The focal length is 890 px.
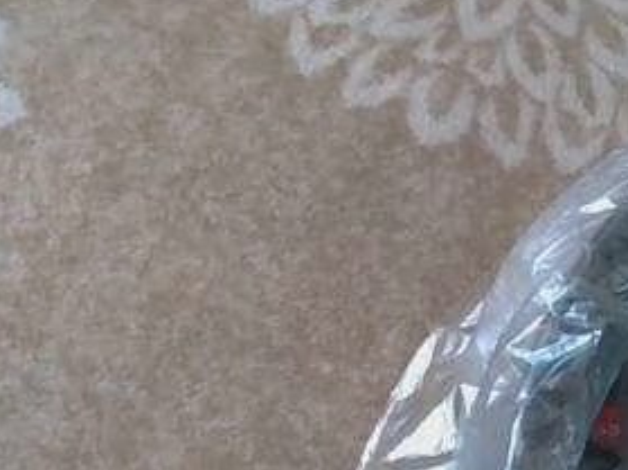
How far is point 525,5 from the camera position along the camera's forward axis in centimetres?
59.6

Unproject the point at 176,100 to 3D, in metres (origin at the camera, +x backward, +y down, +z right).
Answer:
(-0.531, -0.076, -0.077)

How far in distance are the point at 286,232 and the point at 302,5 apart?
167 millimetres

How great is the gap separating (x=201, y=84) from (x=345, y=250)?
0.14 metres

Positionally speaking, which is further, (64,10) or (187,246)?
(64,10)

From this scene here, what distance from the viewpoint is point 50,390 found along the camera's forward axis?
43.5 centimetres

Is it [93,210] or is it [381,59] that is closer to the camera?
[93,210]

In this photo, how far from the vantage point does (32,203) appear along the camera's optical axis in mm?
487

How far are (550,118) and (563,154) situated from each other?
0.091 feet

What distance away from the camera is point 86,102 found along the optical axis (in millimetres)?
524

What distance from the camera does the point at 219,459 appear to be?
0.42m

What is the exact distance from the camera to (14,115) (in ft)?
1.69

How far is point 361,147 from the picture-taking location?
1.718ft

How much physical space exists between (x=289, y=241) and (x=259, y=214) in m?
0.02

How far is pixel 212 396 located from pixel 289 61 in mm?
218

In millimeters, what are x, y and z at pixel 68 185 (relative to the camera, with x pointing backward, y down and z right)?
(-495, -25, -129)

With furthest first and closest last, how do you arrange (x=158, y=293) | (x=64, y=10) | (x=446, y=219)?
(x=64, y=10) > (x=446, y=219) > (x=158, y=293)

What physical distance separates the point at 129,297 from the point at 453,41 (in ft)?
0.86

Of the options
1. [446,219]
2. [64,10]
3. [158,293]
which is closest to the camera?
[158,293]

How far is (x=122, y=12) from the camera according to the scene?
56.1cm

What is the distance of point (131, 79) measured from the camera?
535mm

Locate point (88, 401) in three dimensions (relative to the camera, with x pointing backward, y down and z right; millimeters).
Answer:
(-433, 80, -106)

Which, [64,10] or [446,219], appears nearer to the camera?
[446,219]
